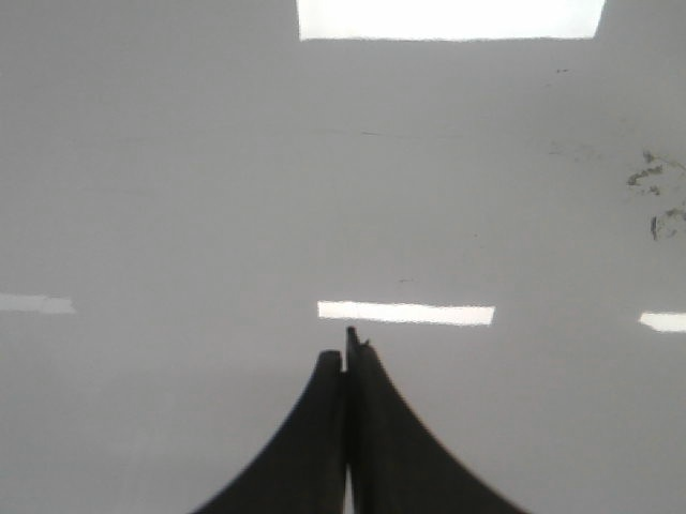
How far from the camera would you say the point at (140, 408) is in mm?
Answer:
~312mm.
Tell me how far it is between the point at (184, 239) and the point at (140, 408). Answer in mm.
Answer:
~104mm.
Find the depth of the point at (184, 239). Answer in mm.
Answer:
~305mm.
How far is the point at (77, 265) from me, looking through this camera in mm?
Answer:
~308mm.
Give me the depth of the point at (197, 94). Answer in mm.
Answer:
~307mm.
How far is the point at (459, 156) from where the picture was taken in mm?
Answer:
~299mm.
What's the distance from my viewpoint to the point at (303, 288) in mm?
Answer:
~301mm.
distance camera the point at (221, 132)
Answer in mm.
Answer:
~305mm.
